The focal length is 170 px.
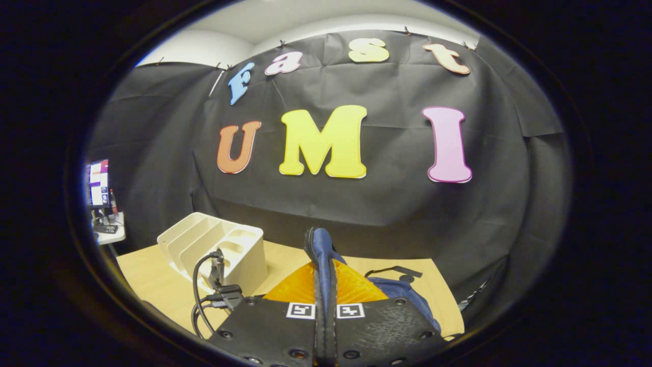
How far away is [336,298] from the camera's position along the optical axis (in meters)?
0.079

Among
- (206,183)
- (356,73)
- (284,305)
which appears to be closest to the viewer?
(284,305)

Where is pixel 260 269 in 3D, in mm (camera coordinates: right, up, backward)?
(-182, -230, -418)

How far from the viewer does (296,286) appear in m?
0.093

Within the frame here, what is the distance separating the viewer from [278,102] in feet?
2.102

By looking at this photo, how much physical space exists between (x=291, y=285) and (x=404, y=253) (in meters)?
0.595

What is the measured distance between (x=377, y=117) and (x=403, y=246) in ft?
1.753

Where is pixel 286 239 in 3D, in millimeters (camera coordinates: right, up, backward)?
(-163, -204, -708)

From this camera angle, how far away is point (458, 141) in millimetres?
369

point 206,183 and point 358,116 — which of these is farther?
point 206,183

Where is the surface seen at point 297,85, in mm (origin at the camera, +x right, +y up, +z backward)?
(-115, 587, -594)

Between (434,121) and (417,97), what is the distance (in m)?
0.138

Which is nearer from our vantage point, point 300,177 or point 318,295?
point 318,295

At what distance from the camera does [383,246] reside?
1.874 ft

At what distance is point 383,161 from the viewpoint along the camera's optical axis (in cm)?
51.0

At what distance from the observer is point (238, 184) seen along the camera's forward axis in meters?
0.756

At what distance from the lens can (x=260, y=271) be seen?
1.379 ft

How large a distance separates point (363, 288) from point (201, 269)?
0.392 m

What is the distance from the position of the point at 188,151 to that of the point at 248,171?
695 millimetres

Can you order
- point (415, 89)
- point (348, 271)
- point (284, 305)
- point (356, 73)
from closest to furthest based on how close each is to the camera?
point (284, 305) → point (348, 271) → point (415, 89) → point (356, 73)

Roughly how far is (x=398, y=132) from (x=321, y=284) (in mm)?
555

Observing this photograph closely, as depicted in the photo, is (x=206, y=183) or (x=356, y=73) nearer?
(x=356, y=73)

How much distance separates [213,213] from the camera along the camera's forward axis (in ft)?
2.869
